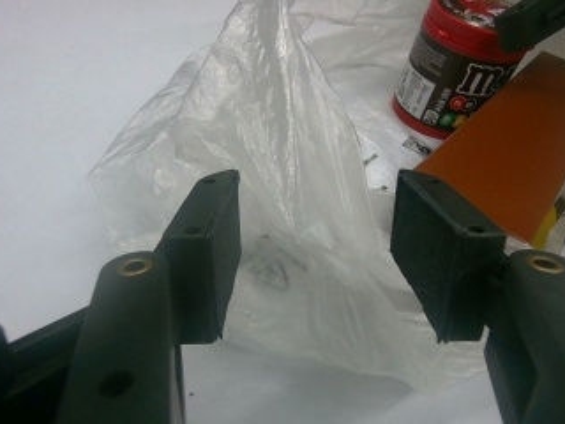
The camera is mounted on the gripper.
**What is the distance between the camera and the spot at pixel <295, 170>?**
Maybe 11.6 cm.

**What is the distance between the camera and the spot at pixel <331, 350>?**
Maybe 12.2 cm.

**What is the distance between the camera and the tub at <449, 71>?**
Maybe 22.6 cm.

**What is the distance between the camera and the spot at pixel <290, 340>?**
Maybe 14.6 cm.

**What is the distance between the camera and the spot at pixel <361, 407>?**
Maybe 14.0 cm.

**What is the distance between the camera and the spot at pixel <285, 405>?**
Maybe 13.7 cm.

